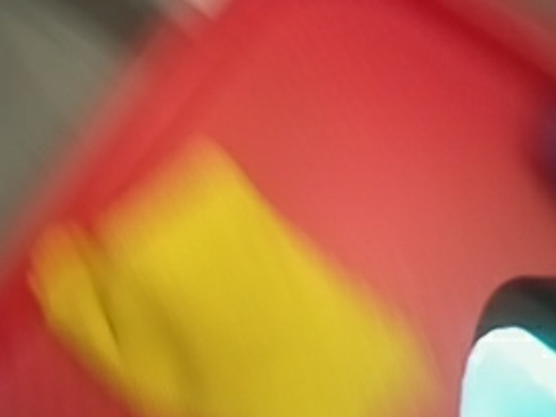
What distance separates the surface at x=440, y=171 from the surface at x=502, y=245? 40 millimeters or so.
The surface at x=495, y=210 is less than 100 millimeters from camera, true? Answer yes or no. No.
Estimate how far the surface at x=115, y=350 lies from the surface at x=495, y=210 in the physical scene. Estimated: 175 millimeters.
Give an estimate of the distance between the surface at x=60, y=289 and the surface at x=471, y=300. Roughly 175 millimeters.
The surface at x=440, y=171: less than 190 millimeters from camera? Answer yes or no. No.
Is the surface at x=60, y=289 less than 710 millimeters away from where the picture was taken? Answer yes or no. Yes.
i need the depth for the surface at x=502, y=245 307 millimeters, roughly.
Depth to the surface at x=115, y=350, please. That's 285 millimeters.
